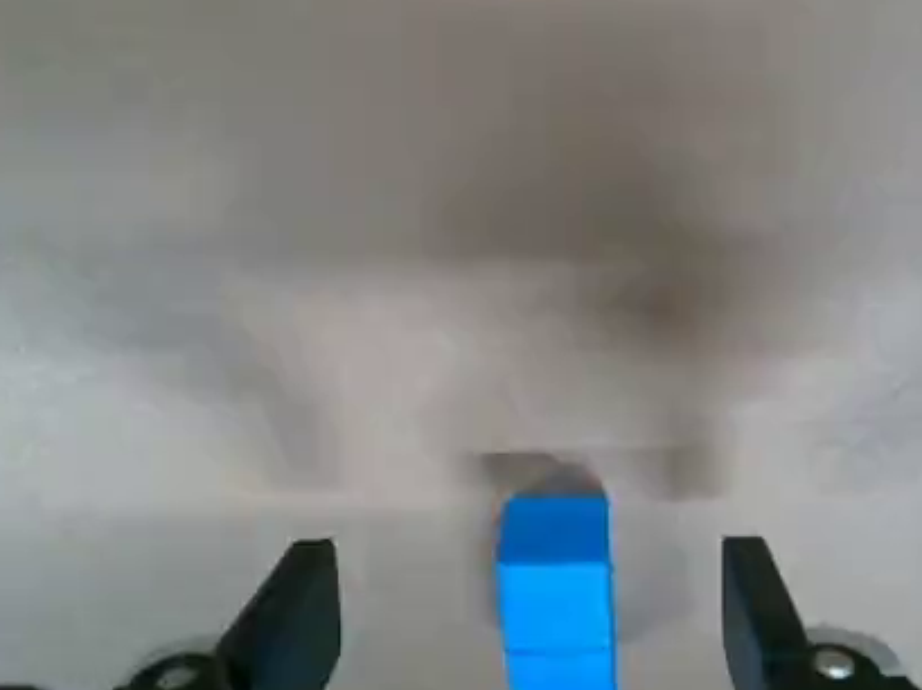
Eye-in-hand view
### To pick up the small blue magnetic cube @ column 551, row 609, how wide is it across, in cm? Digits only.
1.9

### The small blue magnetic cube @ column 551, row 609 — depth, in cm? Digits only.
14.8

